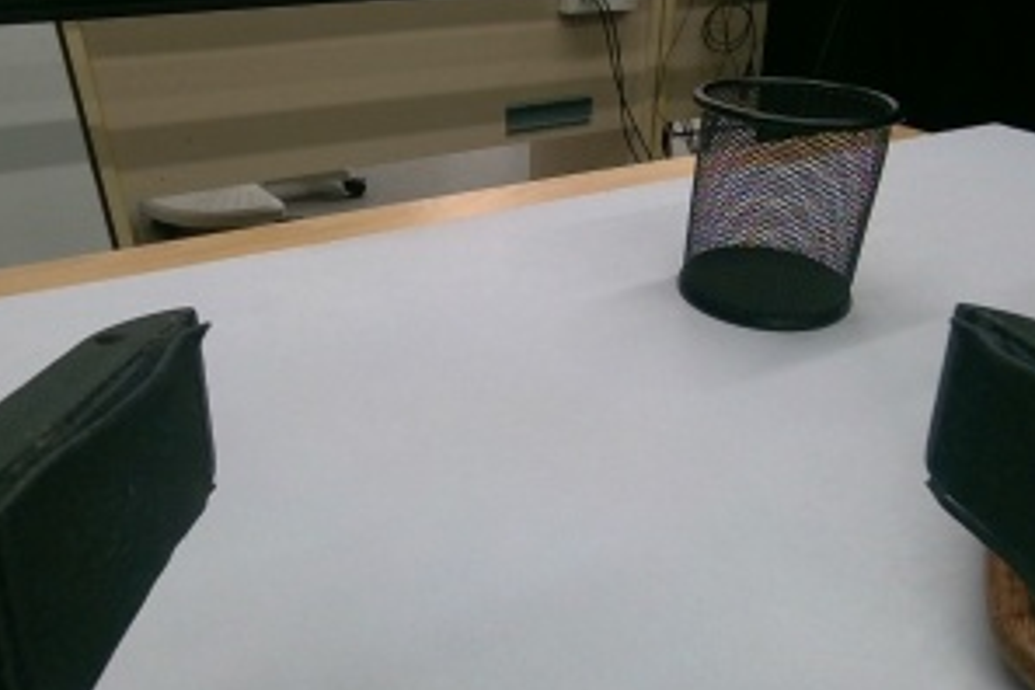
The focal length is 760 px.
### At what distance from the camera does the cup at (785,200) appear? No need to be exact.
32 centimeters

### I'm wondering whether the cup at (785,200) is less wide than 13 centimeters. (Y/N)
Y

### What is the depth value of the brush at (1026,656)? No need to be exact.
18 centimeters

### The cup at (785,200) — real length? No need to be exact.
13 centimeters

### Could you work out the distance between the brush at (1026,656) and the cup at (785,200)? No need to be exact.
19 centimeters

